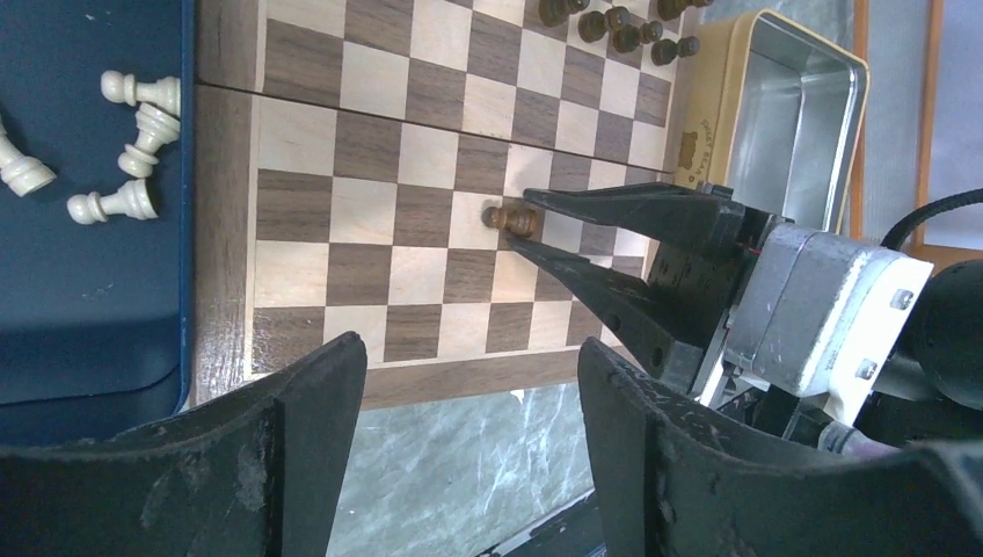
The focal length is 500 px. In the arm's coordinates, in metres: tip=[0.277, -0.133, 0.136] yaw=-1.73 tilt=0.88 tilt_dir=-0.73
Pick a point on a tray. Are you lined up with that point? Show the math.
Tray: pixel (81, 302)
Going straight down, the gripper lands at: (355, 282)
Error right in the image ~ -0.106 m
Error up in the image ~ -0.003 m
Image right, in the arm's axes = (cos(yaw), sin(yaw)) = (cos(-1.73), sin(-1.73)) = (-0.159, -0.987)
Image up, in the arm's axes = (-sin(yaw), cos(yaw)) = (0.987, -0.159)
Move = error right * image right + error up * image up = -0.106 * (-0.159, -0.987) + (-0.003) * (0.987, -0.159) = (0.014, 0.105) m
New position = tip + move = (0.277, -0.133) + (0.014, 0.105) = (0.291, -0.028) m
Length of the move = sqrt(0.014**2 + 0.105**2) = 0.106 m
Lined up (within 0.02 m)? 0.106 >= 0.02, so no
